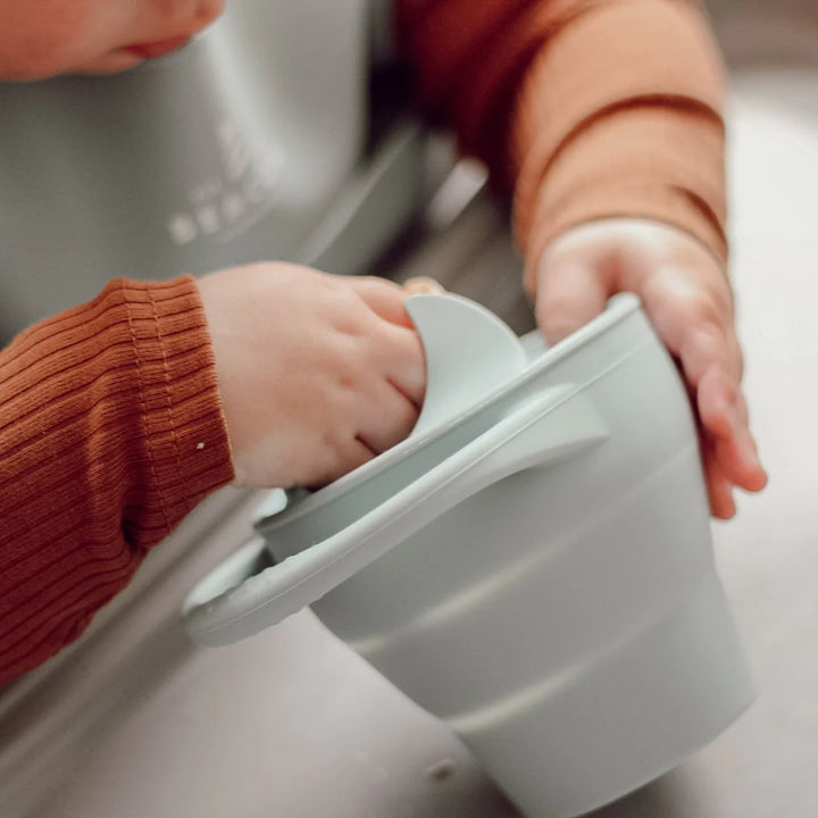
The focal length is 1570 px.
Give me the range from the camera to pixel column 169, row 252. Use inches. 17.1 in
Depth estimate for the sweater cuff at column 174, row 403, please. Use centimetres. 32.7 cm
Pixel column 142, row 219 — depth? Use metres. 0.427 m
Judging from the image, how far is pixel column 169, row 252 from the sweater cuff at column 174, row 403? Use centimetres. 11.6 cm
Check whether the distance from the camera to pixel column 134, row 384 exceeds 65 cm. no
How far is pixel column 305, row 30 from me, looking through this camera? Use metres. 0.463 m
